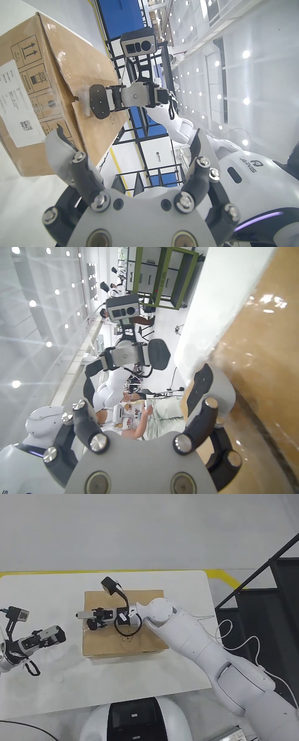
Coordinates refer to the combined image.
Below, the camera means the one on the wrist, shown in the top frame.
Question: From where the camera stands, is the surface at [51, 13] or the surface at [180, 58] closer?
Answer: The surface at [51, 13]

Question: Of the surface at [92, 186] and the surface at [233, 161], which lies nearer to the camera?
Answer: The surface at [92, 186]

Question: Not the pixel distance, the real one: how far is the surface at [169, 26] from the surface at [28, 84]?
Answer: 663.3 cm

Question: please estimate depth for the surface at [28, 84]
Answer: 14.9 cm

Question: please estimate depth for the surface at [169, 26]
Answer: 488.5 cm

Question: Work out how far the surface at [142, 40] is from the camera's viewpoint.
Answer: 19.4 cm

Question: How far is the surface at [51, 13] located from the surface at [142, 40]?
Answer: 172.2 cm

